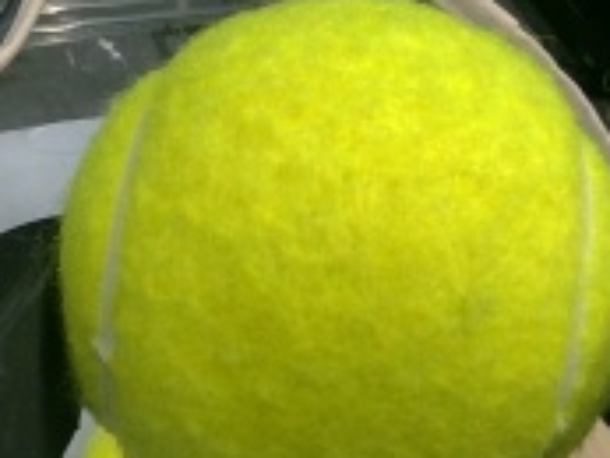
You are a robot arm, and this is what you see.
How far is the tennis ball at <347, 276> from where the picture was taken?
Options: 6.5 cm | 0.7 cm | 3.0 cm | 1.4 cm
6.5 cm

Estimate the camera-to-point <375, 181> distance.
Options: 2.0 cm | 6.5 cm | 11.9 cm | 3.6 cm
6.5 cm

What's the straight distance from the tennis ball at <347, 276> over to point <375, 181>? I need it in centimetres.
0.8 cm

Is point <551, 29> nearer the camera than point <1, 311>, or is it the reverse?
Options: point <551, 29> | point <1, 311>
point <1, 311>

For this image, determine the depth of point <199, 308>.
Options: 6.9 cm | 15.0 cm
6.9 cm

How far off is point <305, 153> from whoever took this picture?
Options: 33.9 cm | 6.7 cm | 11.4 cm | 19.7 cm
6.7 cm

